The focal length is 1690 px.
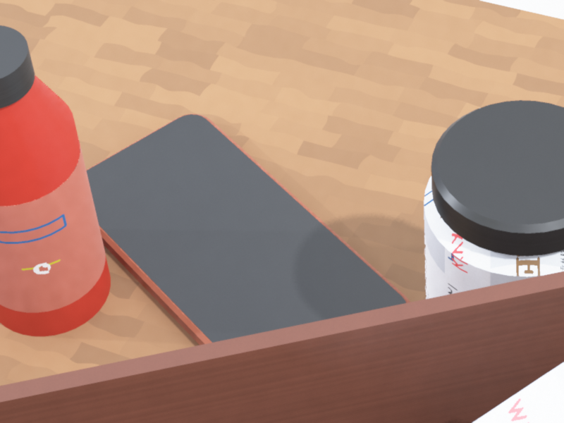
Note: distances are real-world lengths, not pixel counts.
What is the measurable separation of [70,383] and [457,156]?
0.151 meters

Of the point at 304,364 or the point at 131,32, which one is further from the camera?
the point at 131,32

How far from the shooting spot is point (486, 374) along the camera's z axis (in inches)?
20.81

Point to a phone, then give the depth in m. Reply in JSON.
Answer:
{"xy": [225, 237], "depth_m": 0.679}

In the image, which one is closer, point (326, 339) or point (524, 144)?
point (326, 339)

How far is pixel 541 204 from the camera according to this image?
53.9cm

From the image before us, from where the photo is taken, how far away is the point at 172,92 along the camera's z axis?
0.751 meters

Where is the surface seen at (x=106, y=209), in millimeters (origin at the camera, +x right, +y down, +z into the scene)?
(-72, -1, 694)

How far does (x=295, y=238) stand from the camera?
67.6 cm

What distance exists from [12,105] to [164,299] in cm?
11.2

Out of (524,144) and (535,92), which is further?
(535,92)

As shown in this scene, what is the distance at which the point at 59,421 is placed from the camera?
50.3 cm

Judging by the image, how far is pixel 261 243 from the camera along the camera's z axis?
2.215ft

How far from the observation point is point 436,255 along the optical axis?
1.858 ft

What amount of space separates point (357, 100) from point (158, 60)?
0.095 meters

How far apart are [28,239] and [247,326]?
91 mm

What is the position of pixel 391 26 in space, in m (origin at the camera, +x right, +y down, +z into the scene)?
(0.050, -0.085, 0.770)

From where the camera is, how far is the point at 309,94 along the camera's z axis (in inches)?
29.28
